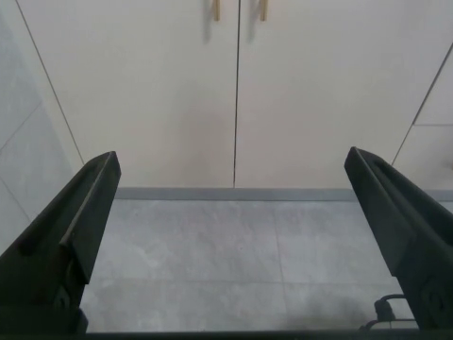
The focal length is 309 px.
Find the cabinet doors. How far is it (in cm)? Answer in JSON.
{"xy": [146, 95], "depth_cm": 67.2}
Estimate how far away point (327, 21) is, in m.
0.552
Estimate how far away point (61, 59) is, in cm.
61.8
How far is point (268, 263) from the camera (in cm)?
83.2
